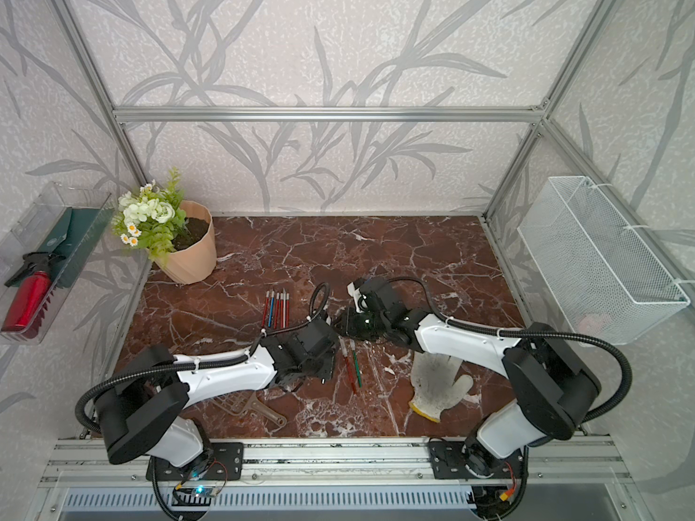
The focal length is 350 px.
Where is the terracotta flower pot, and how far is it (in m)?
(194, 256), 0.909 m
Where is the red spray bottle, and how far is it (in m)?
(31, 283), 0.617 m
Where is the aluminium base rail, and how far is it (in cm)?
(63, 463), 76.3 cm
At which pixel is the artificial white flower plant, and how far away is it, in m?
(150, 216), 0.806 m
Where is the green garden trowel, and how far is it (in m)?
(77, 232), 0.747 m
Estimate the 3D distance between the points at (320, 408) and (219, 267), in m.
0.52
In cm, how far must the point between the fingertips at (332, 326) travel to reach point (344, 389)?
15.3
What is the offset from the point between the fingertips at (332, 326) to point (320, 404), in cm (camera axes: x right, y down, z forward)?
-3.3, 17.5, -4.9
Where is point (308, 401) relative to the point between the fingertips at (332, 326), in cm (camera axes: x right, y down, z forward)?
-6.0, 17.0, -4.6
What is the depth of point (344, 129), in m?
1.02
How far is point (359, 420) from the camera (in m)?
0.81
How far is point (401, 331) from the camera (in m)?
0.67
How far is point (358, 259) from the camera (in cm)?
111.1
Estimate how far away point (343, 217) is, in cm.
123.9
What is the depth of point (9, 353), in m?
0.67
